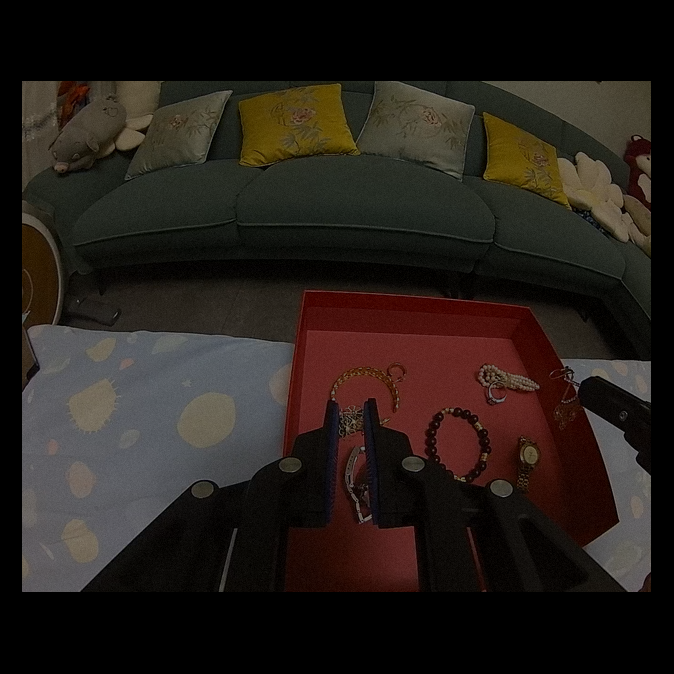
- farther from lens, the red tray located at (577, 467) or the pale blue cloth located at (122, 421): The pale blue cloth
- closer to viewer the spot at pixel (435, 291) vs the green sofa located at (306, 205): The green sofa located at (306, 205)
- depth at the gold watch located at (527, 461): 17.6 cm
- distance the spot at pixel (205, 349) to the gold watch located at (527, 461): 30.7 cm
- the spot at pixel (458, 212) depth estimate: 66.4 cm
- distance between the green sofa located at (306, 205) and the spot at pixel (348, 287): 38.3 cm
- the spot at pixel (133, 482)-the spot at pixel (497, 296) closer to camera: The spot at pixel (133, 482)
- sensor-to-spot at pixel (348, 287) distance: 98.4 cm
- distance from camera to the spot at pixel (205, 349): 25.9 cm
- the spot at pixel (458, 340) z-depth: 28.4 cm
